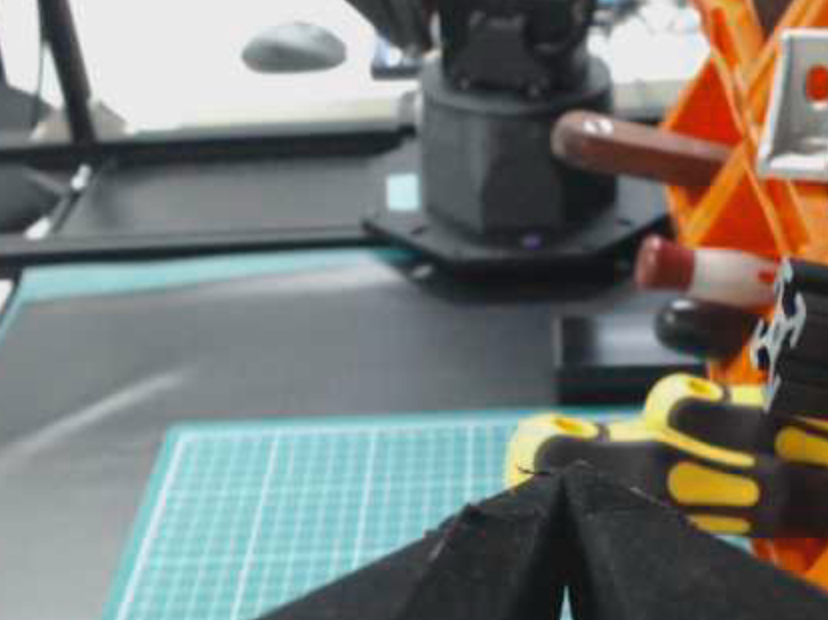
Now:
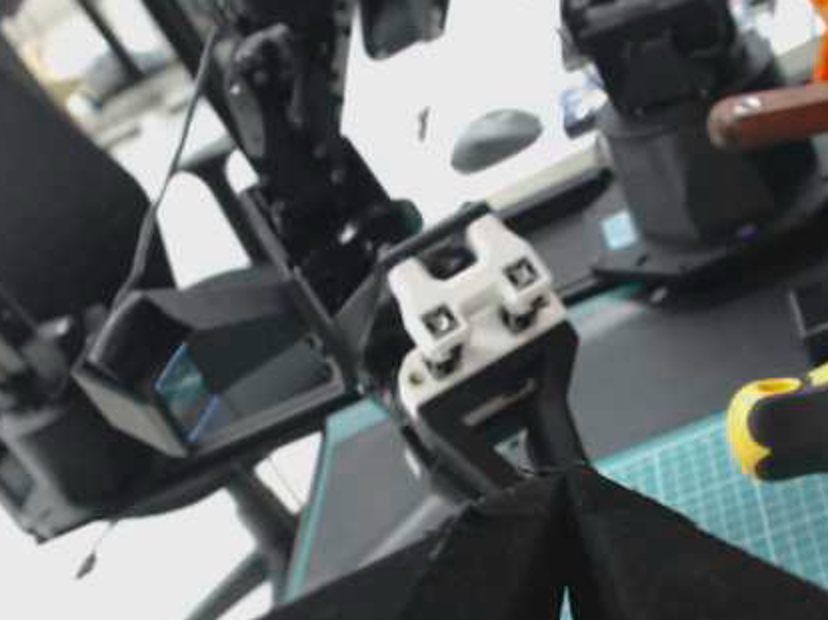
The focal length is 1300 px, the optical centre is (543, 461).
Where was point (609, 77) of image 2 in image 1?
[447, 38]
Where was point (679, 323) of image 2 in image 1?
[435, 307]
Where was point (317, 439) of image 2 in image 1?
[4, 287]
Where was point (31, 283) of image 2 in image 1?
out of view
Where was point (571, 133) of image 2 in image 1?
[375, 75]
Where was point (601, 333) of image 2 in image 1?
[351, 288]
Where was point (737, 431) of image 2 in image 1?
[522, 454]
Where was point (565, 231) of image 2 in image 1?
[342, 171]
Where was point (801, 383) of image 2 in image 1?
[598, 431]
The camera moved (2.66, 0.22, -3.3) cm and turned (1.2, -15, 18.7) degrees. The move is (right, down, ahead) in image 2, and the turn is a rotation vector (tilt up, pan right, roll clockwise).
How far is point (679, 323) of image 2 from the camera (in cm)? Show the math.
Match in image 1: (435, 307)
Lens distortion: small
With the camera's turn undone = (435, 307) rotated by (-1.2, 15, -18.7) degrees = (732, 321)
Disparity in x = 732 - 679 = 53 px
Pixels from centre = 732 - 543 = 189 px
Depth = (focal length * move right - pixels from centre * move ahead) / disparity = (1300 * 2.66 - 189 * (-3.3)) / 53 = (3458 - (-623.7)) / 53 = 4081.7 / 53 = 77.0 cm
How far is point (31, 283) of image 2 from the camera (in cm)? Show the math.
Match in image 1: out of view, so can't triangulate
Depth: about 153.0 cm
